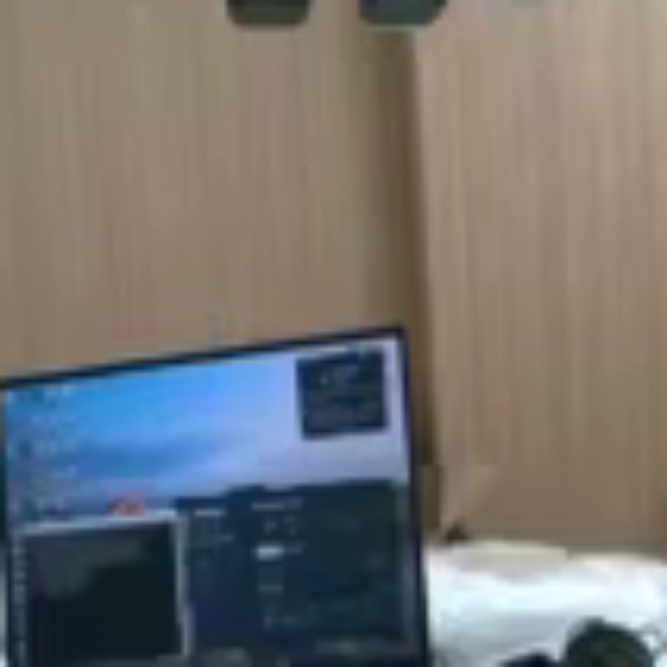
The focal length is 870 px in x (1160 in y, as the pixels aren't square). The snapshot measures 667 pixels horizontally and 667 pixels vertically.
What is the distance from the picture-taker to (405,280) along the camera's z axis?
286.3 centimetres

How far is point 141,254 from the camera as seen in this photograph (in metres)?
2.759

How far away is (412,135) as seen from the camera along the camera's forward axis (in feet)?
8.941

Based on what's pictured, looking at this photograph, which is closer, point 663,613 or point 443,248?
point 663,613

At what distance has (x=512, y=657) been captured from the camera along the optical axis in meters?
1.171

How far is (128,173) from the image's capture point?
274.9cm

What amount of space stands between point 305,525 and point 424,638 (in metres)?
0.177

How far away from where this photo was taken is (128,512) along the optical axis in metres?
1.087

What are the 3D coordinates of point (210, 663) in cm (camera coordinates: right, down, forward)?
(-15.6, 31.5, 107.2)

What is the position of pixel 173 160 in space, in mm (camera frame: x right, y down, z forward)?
(-523, -423, 2767)

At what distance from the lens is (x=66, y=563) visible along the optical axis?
108.5 centimetres

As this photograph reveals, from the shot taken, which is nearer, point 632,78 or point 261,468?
point 261,468

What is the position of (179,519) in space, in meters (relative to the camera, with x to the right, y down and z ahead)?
(-0.198, 0.179, 1.084)

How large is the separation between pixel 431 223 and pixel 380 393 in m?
1.642

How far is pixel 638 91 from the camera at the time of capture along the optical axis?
2721mm

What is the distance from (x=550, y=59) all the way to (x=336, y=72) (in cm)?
64.9

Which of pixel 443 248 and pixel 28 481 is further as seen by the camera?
pixel 443 248

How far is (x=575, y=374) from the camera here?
274.3cm

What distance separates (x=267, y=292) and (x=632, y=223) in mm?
1120

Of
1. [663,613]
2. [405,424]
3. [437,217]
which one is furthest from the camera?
[437,217]

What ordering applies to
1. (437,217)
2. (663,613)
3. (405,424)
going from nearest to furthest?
(405,424), (663,613), (437,217)

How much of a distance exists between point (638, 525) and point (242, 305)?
4.386 ft

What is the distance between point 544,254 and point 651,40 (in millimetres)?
567
